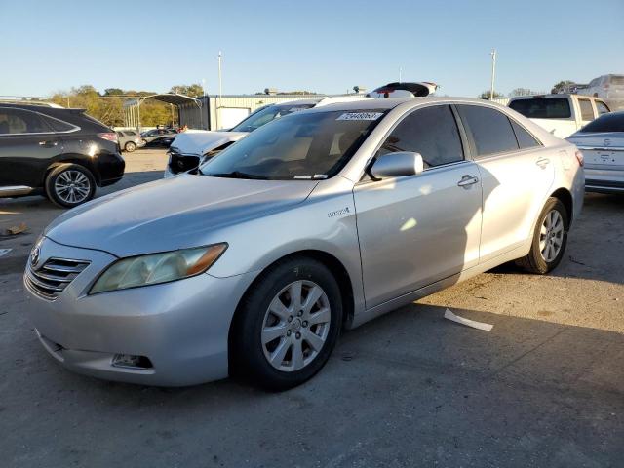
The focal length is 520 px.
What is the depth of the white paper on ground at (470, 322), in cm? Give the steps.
Edges: (444, 313), (491, 330)
Real size: about 36.5 cm
Apparent size = sqrt((491 - 444)^2 + (330 - 313)^2) = 50 px
Distance from the camera = focal length * real size / apparent size = 520 * 36.5 / 50 = 379.6 cm
